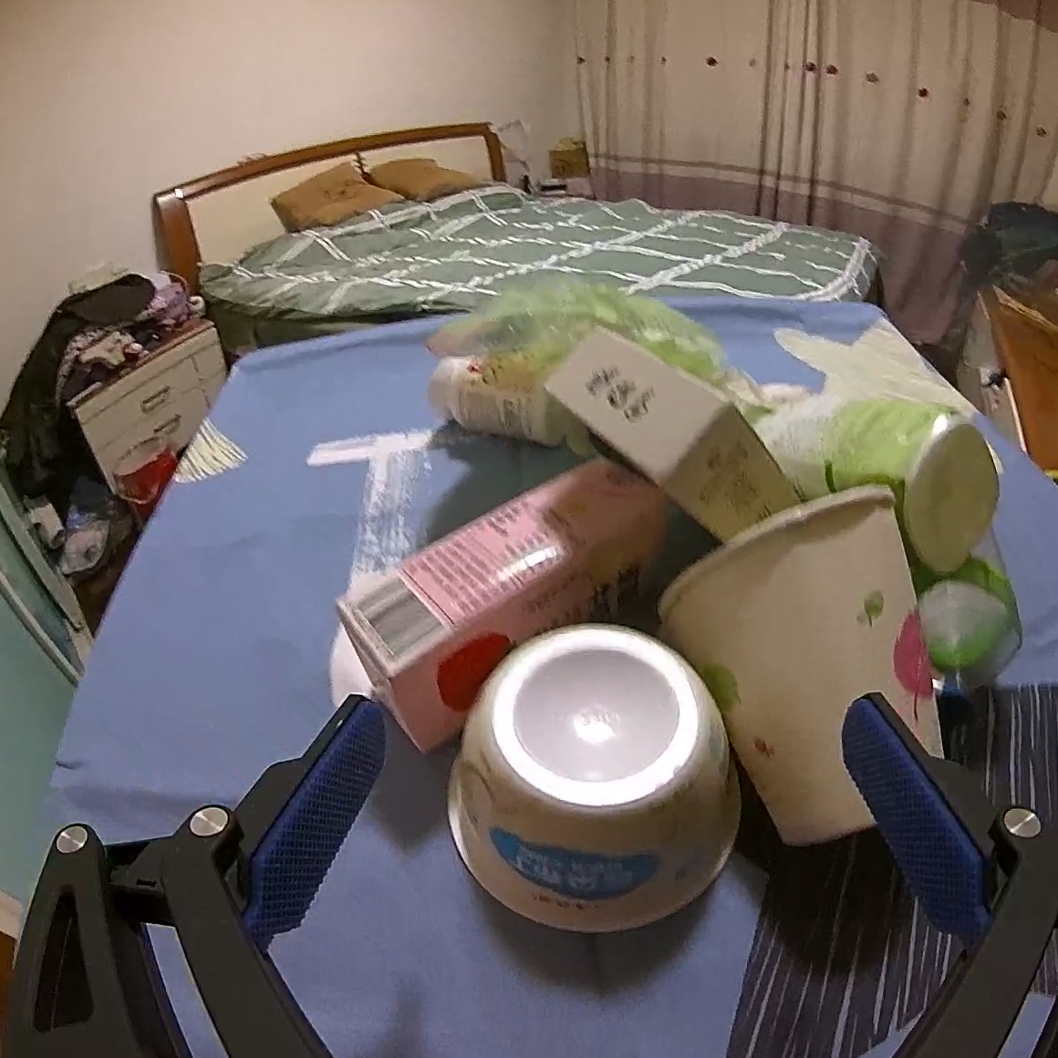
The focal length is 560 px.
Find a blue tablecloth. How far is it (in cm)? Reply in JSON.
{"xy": [247, 587], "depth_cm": 23.2}
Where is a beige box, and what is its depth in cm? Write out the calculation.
Pixel: (676, 432)
Edges: (644, 475), (715, 388)
Apparent size = √((715 − 644)² + (475 − 388)²) = 112 px
Actual size ≈ 3.1 cm
Distance from the camera = focal length × actual size / apparent size = 560 × 3.1 / 112 = 15.5 cm
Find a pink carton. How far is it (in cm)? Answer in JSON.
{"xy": [484, 587], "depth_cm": 16.7}
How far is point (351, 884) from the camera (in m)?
0.139
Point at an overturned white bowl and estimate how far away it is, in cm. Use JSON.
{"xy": [598, 774], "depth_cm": 12.1}
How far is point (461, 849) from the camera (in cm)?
15.0
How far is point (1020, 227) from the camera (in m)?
1.524
